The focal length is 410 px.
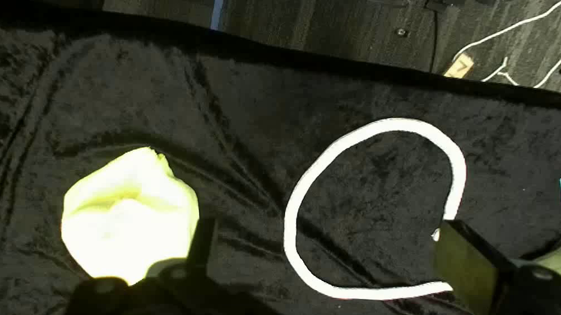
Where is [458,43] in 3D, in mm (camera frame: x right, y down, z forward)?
(569, -366, 1386)

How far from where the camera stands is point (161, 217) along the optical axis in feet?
1.383

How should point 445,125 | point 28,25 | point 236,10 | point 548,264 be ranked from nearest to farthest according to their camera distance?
point 28,25 → point 445,125 → point 548,264 → point 236,10

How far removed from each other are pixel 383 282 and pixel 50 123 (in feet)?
1.444

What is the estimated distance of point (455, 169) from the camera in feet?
1.602

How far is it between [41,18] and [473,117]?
46.7 cm

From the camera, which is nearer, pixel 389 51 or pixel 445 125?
pixel 445 125

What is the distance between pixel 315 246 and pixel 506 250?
241mm

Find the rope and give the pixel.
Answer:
(290,226)

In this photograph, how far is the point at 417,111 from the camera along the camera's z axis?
1.515 ft

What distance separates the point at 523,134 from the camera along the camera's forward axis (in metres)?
0.483

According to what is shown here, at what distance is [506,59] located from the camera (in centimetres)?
142.1

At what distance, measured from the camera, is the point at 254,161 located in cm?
46.2

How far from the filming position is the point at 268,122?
0.450m

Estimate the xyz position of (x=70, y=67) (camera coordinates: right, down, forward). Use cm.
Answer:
(-21.6, -9.2, 41.4)

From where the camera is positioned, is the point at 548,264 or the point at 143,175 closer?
the point at 143,175

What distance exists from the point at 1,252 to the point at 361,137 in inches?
17.35

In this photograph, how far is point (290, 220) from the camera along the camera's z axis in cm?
48.3
